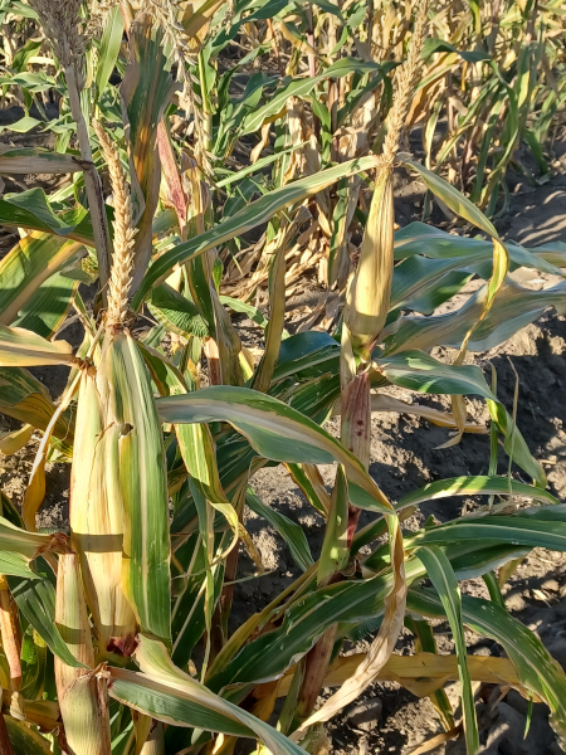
What is the length of the corn ear at (137, 480) at its widest or tallest, whichever is longer (millimeters)? Digits only.
230
distance from camera to the corn ear at (137, 480) (millimeters)? Digits only.
823
